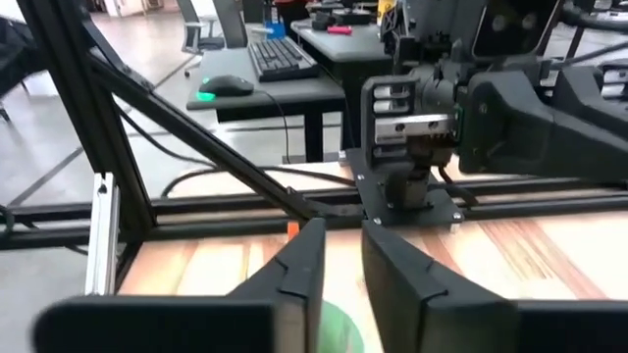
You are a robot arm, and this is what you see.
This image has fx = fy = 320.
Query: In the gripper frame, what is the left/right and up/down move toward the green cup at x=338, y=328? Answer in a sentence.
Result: Shift 0.4 cm right and 10.6 cm down.
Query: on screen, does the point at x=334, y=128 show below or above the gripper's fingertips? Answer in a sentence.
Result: The point at x=334, y=128 appears above the gripper's fingertips in the picture.
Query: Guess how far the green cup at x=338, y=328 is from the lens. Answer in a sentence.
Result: That's 20.3 cm.
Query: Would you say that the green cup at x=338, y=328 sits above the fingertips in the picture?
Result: No.
